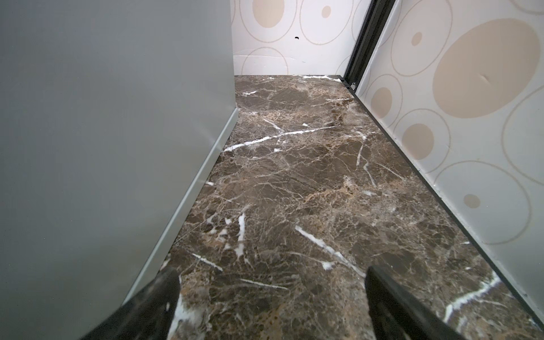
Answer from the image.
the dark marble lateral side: Right
